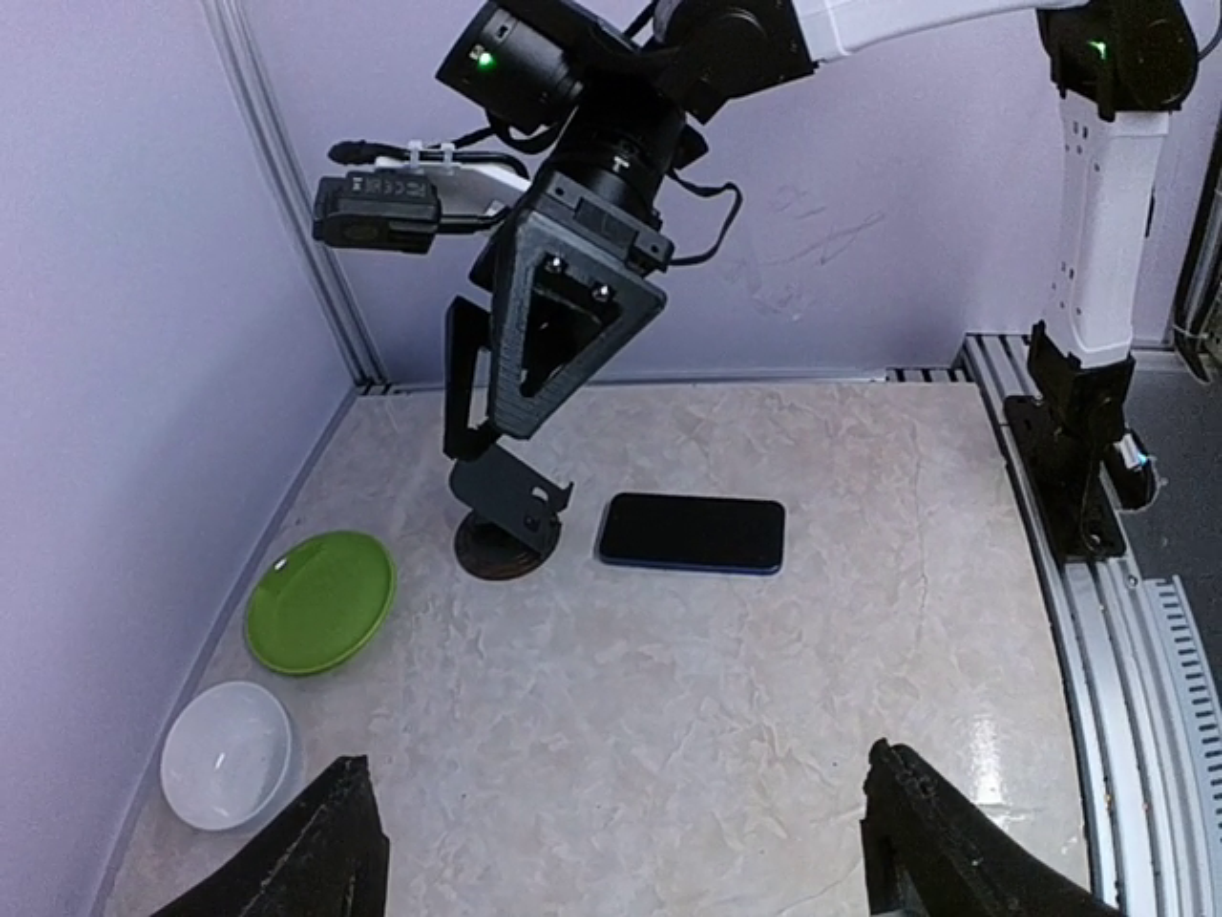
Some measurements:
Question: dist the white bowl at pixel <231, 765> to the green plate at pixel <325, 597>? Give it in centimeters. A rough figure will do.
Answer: About 18 cm, straight-line.

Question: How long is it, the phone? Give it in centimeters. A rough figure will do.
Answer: It's 15 cm long.

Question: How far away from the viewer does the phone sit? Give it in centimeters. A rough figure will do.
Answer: Roughly 55 cm from the viewpoint.

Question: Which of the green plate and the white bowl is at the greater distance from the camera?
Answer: That would be the green plate.

